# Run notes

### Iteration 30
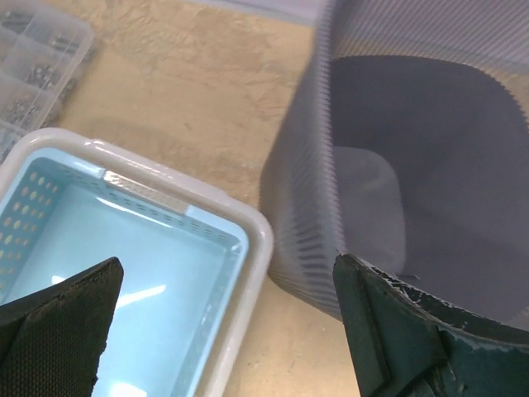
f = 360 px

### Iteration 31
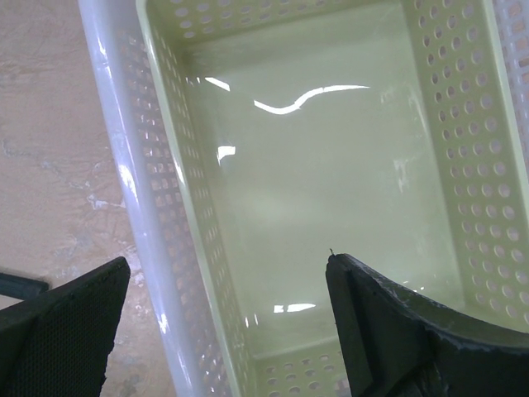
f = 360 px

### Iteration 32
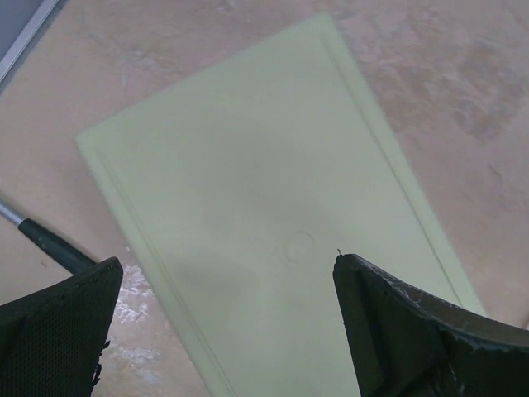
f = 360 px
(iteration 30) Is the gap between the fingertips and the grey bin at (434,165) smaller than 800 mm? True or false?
True.
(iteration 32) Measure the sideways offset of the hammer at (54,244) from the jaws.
Roughly 155 mm left.
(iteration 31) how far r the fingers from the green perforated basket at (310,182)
About 172 mm.
